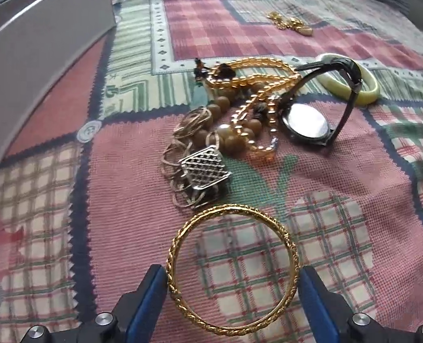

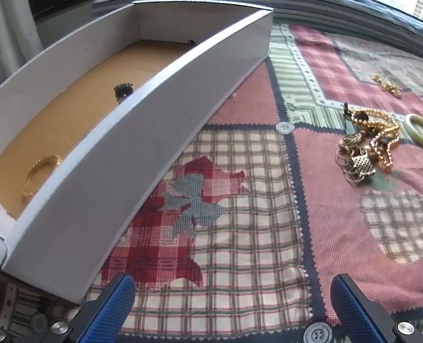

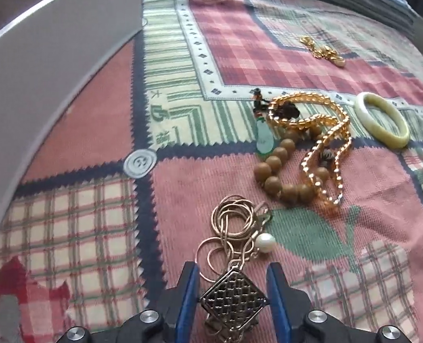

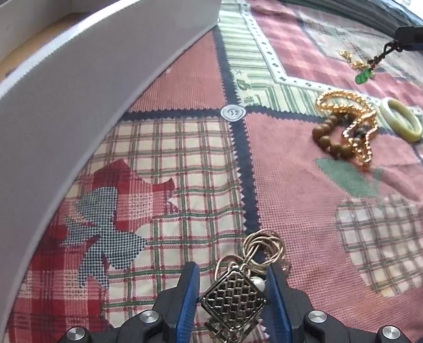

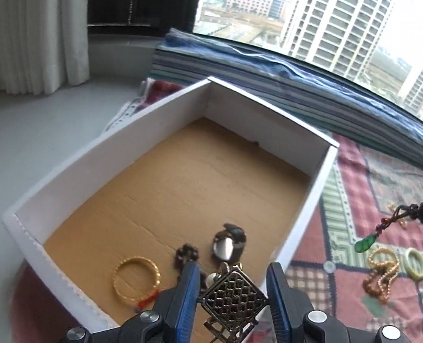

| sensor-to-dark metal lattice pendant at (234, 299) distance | 10.7 centimeters |
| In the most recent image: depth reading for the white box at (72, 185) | 32.9 centimeters |
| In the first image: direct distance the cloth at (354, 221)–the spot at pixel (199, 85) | 16.2 centimeters |
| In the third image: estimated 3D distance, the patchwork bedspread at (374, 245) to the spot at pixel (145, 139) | 18.5 centimeters |
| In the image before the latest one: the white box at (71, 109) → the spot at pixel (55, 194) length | 6.0 centimeters |
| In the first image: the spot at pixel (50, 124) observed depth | 19.2 centimeters |
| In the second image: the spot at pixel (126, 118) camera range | 17.2 centimeters |
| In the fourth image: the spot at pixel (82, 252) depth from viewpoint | 14.0 centimeters |
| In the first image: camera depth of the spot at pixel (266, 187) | 15.7 centimeters |
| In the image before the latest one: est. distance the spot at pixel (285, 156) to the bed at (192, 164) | 7.8 centimeters |
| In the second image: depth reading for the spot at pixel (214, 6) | 38.9 centimeters |
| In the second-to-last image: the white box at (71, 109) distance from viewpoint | 14.2 centimeters |
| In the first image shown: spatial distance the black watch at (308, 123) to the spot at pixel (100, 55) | 23.9 centimeters |
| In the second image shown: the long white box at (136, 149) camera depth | 19.8 centimeters |
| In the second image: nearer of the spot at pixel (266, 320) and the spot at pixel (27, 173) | the spot at pixel (266, 320) |
